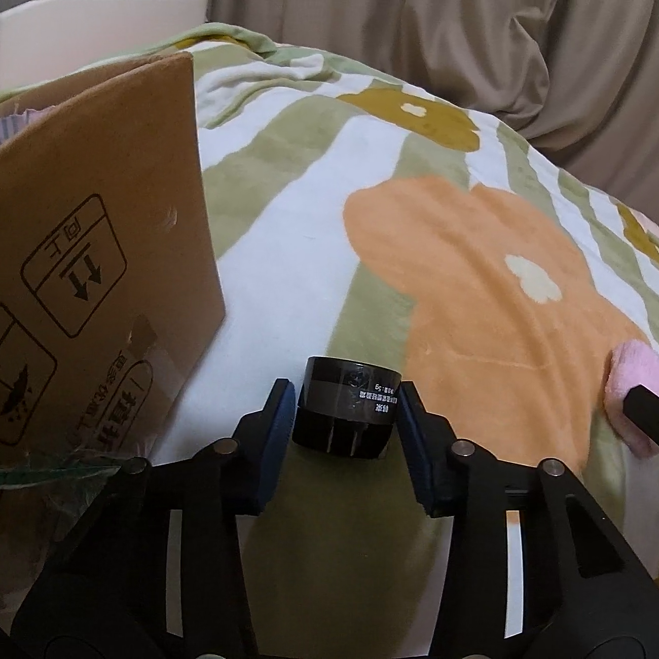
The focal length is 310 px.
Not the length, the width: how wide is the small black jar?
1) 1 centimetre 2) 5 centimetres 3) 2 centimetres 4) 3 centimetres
4)
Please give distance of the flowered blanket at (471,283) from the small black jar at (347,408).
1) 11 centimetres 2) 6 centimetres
1)
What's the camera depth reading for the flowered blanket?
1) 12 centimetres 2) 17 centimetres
2)
